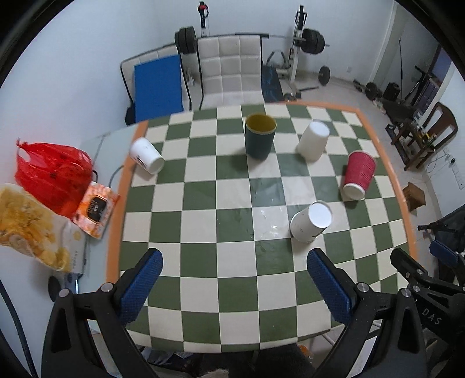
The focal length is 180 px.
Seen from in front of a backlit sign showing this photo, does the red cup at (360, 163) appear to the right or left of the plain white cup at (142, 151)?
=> right
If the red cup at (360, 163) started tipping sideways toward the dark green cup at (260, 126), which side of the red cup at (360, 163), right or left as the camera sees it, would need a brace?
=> left
